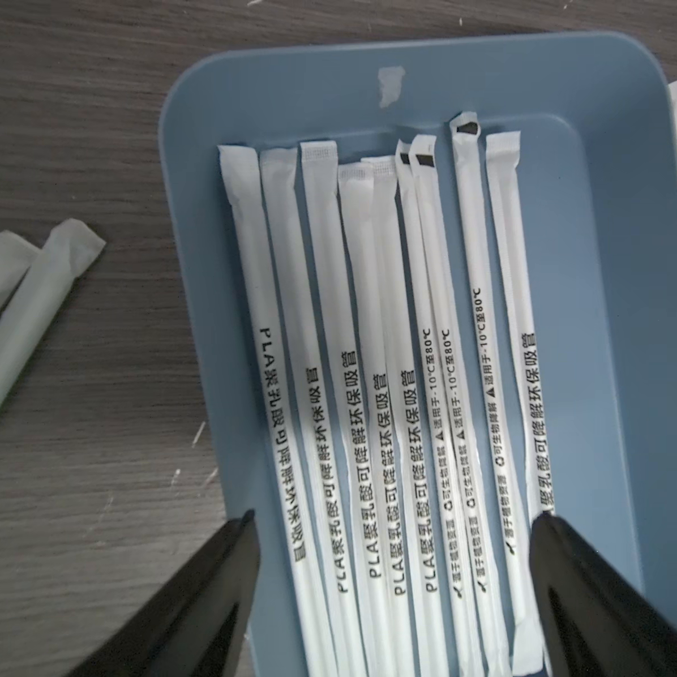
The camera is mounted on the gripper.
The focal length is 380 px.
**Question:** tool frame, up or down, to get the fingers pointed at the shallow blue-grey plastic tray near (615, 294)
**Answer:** up

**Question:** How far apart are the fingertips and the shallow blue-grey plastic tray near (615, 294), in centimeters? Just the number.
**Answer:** 15

